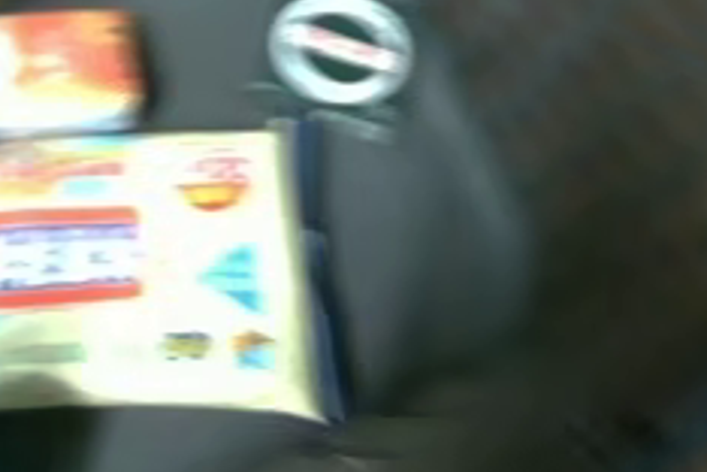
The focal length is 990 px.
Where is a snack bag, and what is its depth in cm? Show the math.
Pixel: (80, 282)
Edge pixels: (32, 144), (39, 404)
Size in the image = sqrt((39 - 32)^2 + (404 - 144)^2) = 260 px
Physical size: about 10.6 cm
Distance from the camera = focal length * physical size / size in the image = 990 * 10.6 / 260 = 40.4 cm
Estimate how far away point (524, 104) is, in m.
0.44
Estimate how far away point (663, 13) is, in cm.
34.5
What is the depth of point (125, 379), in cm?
36.7
